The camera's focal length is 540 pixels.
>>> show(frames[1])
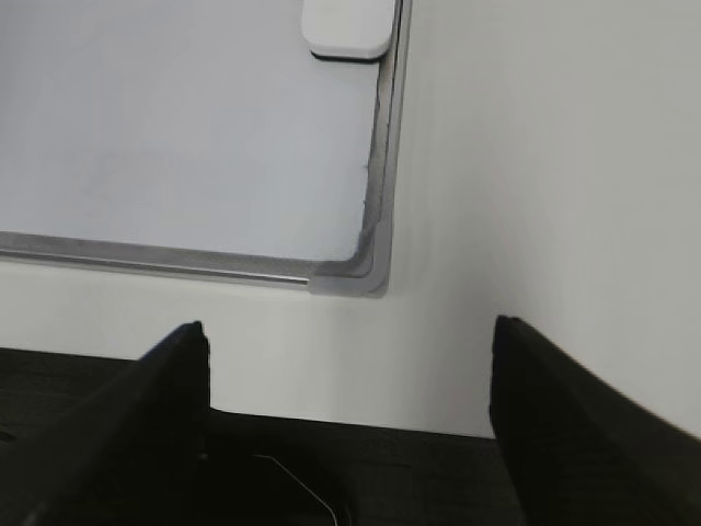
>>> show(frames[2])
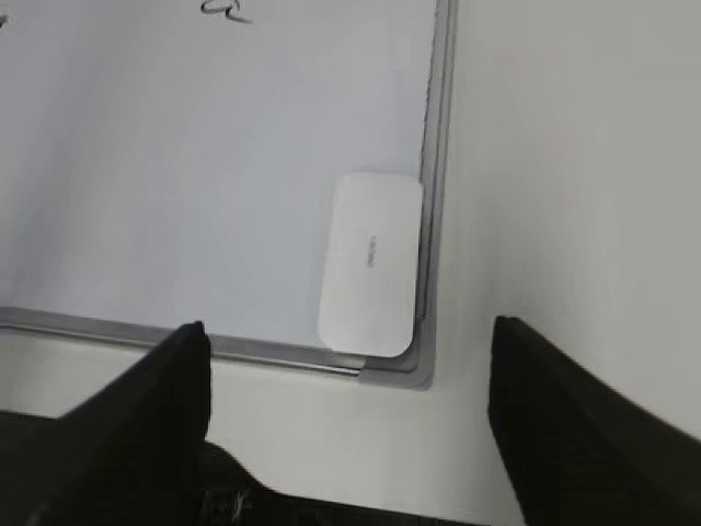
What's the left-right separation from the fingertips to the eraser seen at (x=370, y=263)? That's 2.0 cm to the right.
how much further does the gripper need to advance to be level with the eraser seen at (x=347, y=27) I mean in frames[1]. 31.2 cm ahead.
